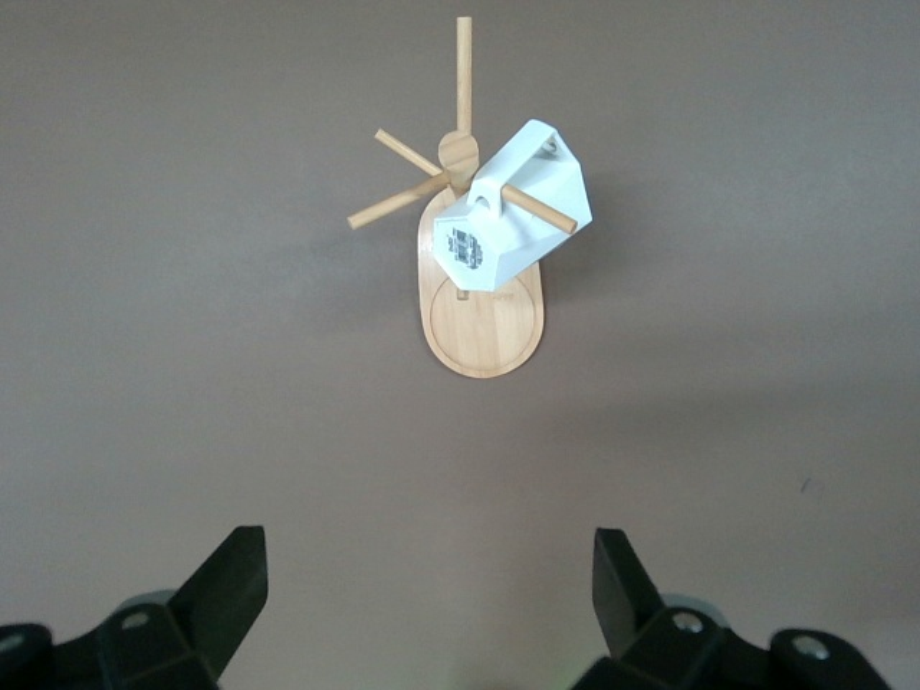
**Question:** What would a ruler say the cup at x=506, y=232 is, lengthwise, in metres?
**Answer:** 0.125 m

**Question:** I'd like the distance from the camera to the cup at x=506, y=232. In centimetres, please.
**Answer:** 37.3 cm

